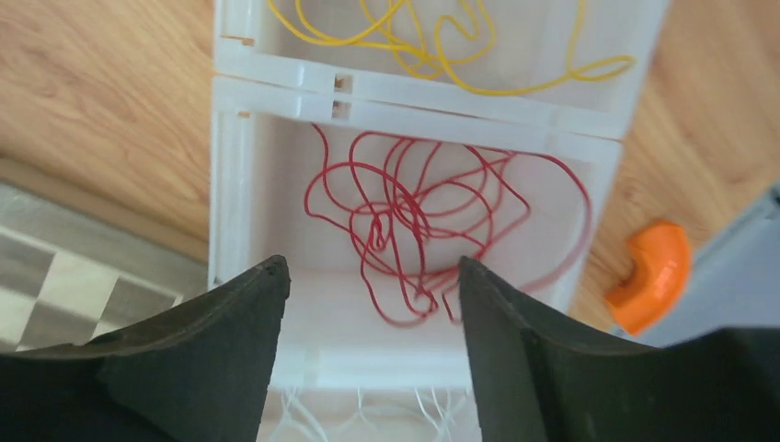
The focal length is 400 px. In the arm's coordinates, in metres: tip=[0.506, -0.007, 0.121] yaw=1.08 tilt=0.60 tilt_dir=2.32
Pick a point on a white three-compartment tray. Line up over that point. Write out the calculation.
White three-compartment tray: at (342, 352)
Spot straight below the gripper: (343, 201)
Error right in the picture ≈ -0.011 m
Error up in the picture ≈ -0.054 m
Picture right, in the arm's axes = (cos(yaw), sin(yaw)) = (cos(1.08), sin(1.08)) = (0.471, 0.882)
Picture up, in the arm's axes = (-sin(yaw), cos(yaw)) = (-0.882, 0.471)
Move = error right · picture right + error up · picture up = -0.011 · (0.471, 0.882) + (-0.054) · (-0.882, 0.471) = (0.042, -0.035) m
Goal = tip + move = (0.506, -0.007) + (0.042, -0.035) = (0.548, -0.042) m
Distance to move = √(0.042² + (-0.035)²) = 0.055 m
Lined up before moving (within 0.02 m)? 0.055 ≥ 0.02, so no
